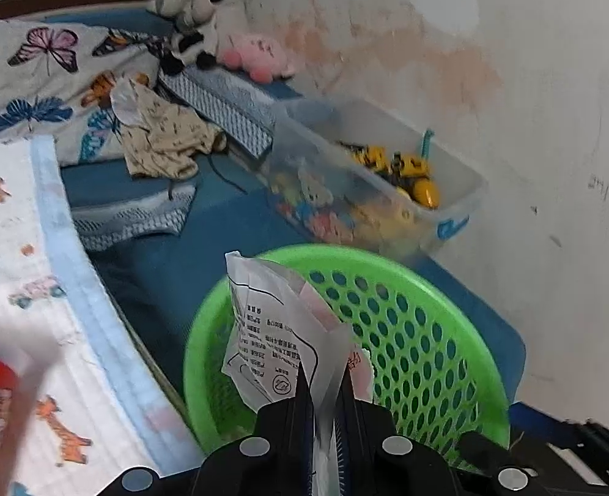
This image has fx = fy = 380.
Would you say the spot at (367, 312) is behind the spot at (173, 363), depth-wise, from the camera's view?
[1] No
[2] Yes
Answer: 1
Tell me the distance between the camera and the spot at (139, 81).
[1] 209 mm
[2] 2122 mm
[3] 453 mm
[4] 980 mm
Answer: 4
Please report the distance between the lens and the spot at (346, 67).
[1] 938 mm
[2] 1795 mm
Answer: 1
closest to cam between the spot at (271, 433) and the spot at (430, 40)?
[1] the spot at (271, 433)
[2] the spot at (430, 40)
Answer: 1
